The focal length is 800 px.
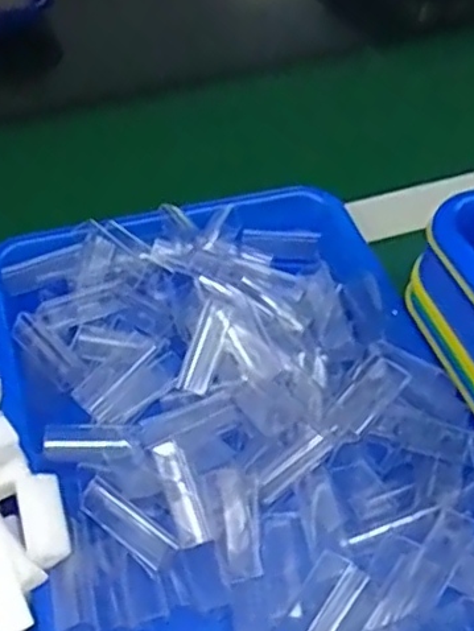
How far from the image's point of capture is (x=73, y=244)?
520mm

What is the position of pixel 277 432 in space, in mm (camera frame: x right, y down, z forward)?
(22, 65, 443)

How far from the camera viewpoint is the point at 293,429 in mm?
444

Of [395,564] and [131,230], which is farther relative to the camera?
[131,230]

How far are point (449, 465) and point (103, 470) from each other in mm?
184

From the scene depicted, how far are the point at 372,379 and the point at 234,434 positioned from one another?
0.282ft

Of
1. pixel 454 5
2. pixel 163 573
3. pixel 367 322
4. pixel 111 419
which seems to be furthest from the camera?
pixel 454 5

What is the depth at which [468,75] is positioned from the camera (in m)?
0.96

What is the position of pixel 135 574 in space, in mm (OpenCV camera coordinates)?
(-50, 128, 387)

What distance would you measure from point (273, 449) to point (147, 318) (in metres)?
0.12

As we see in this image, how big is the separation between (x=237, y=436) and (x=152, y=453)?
0.05m

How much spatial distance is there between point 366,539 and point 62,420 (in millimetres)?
178

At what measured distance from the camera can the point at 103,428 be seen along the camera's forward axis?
0.45 metres

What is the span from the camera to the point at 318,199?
1.859 feet

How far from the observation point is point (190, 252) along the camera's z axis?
20.88 inches

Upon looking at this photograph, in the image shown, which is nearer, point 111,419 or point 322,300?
point 111,419

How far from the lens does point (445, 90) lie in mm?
958

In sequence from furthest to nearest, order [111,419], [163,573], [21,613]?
[111,419]
[163,573]
[21,613]

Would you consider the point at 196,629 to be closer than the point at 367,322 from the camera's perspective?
Yes

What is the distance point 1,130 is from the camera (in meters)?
0.87

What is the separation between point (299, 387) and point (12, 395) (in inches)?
6.43

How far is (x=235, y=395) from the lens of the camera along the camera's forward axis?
45.5cm

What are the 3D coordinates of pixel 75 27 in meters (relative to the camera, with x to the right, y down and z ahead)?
(-0.164, -0.291, 0.828)
